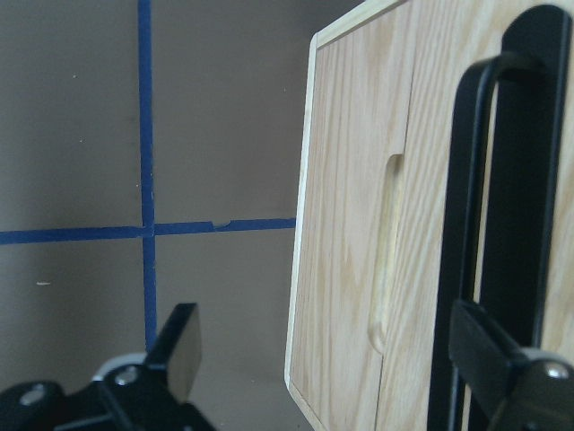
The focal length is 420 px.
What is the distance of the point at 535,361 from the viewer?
109mm

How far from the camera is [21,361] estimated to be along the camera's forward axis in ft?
1.090

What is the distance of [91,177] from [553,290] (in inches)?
12.48

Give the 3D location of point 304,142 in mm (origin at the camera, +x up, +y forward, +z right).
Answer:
(66, 385, 9)

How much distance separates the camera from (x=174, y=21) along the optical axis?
33.7cm

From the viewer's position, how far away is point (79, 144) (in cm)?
32.5

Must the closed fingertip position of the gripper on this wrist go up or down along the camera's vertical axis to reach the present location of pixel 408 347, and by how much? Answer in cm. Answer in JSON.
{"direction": "down", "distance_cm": 3.6}

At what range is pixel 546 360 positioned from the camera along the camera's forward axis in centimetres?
10.6

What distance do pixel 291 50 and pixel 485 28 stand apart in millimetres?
213

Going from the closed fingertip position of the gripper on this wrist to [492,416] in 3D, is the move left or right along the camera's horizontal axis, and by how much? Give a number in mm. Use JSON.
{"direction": "right", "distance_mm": 42}

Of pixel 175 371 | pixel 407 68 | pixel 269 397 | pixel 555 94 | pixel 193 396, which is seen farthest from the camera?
pixel 269 397

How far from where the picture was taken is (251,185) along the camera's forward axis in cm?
37.8

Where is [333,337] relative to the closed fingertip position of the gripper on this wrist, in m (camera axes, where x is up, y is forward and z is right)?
(-0.056, 0.162, 0.018)

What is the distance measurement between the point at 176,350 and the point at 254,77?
294mm

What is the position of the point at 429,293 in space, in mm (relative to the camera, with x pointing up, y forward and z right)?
(-41, 220, 71)

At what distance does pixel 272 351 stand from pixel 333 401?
0.105m

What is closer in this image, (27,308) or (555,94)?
(555,94)

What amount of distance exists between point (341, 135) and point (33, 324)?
0.932ft

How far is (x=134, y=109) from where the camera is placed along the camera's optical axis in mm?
336

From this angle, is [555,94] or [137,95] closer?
[555,94]

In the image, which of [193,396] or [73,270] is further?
[193,396]

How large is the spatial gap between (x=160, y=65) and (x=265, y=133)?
103 mm

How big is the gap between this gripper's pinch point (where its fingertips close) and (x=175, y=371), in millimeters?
63

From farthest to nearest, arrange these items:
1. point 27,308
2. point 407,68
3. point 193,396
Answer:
point 193,396, point 27,308, point 407,68

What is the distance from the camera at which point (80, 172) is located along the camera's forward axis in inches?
12.93

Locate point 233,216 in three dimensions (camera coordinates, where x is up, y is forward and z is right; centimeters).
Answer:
(-0.2, 37.7, -5.4)

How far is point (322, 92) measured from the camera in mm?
352
